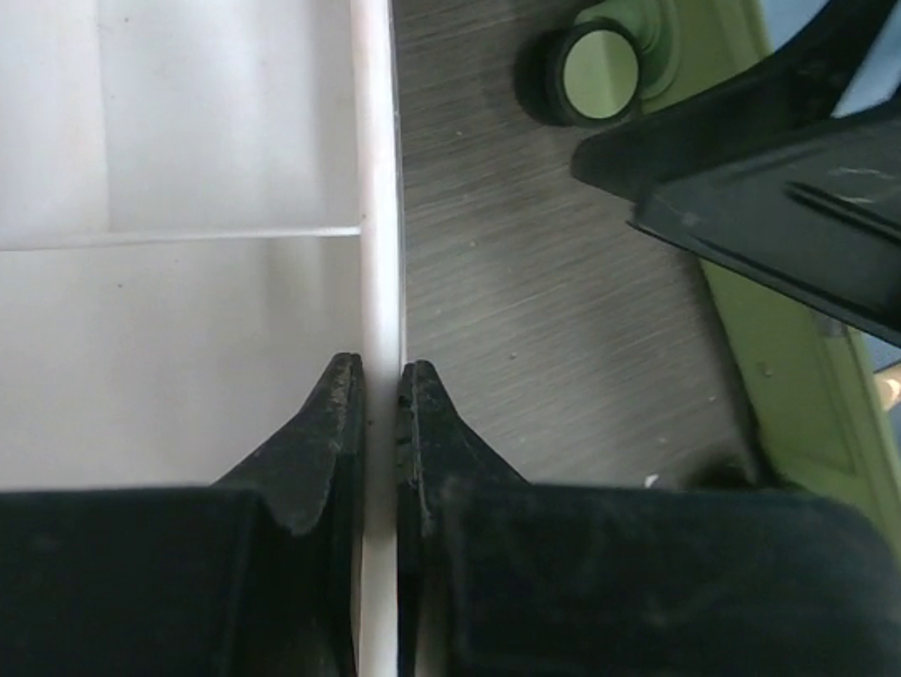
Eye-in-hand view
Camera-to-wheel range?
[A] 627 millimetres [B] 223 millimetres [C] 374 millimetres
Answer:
[C]
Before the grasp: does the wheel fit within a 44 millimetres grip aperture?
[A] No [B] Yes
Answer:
[A]
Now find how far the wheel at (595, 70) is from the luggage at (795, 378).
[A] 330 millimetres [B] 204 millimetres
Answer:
[B]
